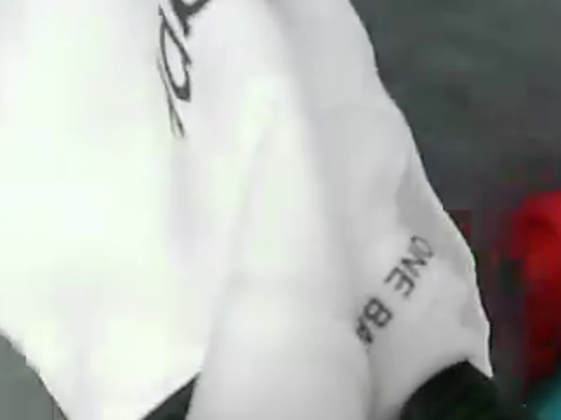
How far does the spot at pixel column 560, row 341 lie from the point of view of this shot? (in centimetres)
23.4 centimetres
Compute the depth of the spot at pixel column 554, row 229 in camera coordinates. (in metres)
0.225 metres
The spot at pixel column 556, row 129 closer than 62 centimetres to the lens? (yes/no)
Yes
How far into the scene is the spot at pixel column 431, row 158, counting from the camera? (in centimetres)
25.7 centimetres
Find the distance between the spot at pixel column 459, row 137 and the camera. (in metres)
0.256 metres
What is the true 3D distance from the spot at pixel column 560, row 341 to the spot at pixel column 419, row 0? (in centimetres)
11.9 centimetres
